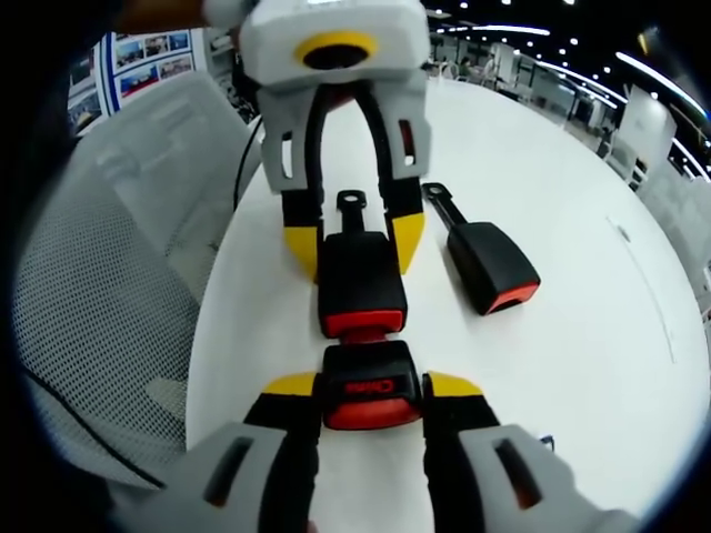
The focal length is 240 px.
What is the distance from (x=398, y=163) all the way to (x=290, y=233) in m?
0.076

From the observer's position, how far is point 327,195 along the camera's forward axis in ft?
0.760

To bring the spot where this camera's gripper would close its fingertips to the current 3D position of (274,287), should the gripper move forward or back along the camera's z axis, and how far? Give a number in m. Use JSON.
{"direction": "forward", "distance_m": 0.040}

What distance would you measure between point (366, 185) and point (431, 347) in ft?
0.584

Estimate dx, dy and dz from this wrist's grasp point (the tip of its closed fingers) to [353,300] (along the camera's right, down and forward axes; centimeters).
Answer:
(-0.9, -4.6, 0.1)

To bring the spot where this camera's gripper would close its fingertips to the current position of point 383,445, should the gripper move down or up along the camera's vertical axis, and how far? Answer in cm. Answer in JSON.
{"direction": "down", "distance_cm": 3.4}

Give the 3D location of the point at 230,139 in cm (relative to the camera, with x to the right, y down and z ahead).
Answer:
(-17.9, -18.0, 24.5)

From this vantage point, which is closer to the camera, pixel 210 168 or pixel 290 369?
pixel 290 369

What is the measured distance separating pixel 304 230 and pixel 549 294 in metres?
0.203

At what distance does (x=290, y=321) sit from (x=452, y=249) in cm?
13.0

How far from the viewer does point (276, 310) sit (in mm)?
155

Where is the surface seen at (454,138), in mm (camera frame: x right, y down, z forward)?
(164, -238, 347)

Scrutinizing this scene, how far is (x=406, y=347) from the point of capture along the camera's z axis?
120mm

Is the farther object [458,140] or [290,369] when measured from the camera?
[458,140]

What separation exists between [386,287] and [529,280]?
0.323 ft

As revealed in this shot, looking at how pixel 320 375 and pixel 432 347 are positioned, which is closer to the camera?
pixel 320 375

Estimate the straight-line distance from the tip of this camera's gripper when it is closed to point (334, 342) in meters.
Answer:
0.032

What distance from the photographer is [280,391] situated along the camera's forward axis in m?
0.082

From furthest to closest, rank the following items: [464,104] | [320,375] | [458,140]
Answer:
[464,104]
[458,140]
[320,375]

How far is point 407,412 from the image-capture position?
9.8 cm

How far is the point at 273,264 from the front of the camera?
0.586 ft

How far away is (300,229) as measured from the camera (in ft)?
0.448

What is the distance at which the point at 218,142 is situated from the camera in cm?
22.6

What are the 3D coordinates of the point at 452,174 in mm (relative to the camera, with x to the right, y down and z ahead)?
(113, -122, 262)

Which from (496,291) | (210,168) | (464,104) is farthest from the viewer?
(464,104)

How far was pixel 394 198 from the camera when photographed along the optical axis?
131mm

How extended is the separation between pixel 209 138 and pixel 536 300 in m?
0.391
